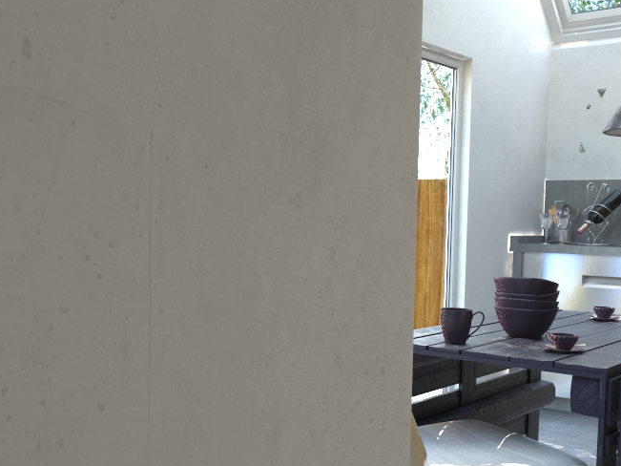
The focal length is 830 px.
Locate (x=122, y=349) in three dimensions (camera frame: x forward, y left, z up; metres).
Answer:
(0.57, 0.13, -0.08)

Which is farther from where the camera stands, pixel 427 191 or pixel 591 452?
pixel 427 191

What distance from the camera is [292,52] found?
72 centimetres

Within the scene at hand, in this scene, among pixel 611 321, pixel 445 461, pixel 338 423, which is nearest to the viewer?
pixel 338 423

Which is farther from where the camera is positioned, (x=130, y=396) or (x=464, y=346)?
(x=464, y=346)

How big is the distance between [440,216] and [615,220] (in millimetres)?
1463

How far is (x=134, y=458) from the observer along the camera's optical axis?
1.91ft

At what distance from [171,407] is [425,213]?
14.0 feet

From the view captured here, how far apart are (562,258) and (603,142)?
926 millimetres

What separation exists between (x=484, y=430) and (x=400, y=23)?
85.4 inches

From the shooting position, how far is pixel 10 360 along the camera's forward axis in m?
0.50

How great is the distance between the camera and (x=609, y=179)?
575 centimetres

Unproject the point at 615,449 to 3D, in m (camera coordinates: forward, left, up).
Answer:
(2.41, -0.85, -0.61)

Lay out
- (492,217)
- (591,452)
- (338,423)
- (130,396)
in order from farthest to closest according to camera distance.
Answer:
(492,217) > (591,452) > (338,423) > (130,396)

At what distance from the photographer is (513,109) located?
5.53 meters

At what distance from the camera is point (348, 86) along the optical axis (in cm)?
79

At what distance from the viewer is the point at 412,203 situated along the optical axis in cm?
89

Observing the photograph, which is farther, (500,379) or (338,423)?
(500,379)

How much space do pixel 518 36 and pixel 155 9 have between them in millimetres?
5260

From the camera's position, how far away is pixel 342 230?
79 centimetres

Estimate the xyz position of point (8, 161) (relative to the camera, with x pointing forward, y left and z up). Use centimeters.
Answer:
(50, 18, 4)

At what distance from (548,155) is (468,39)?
1356mm

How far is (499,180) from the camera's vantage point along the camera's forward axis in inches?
212
